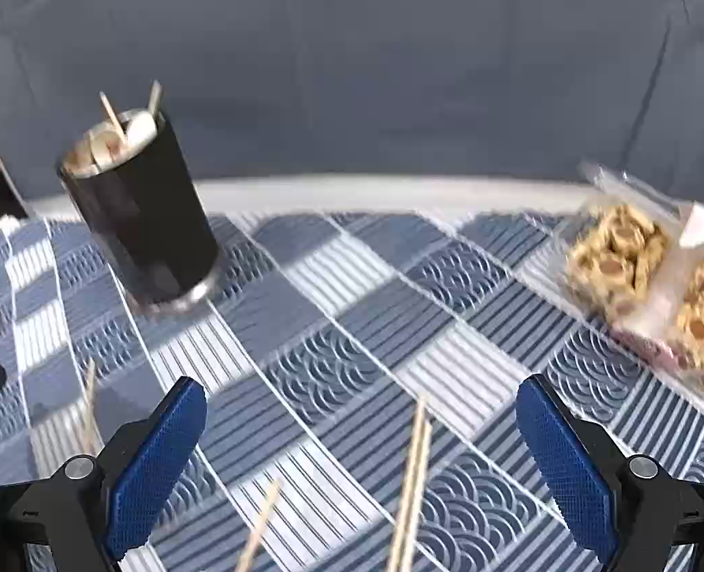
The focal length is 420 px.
| pixel 568,225 camera distance (cm) | 38.7 |
| Euclidean pixel 316,517–pixel 271,236 (cm) | 27.4 |
| pixel 571,472 z distance from camera (cm) | 7.7 |
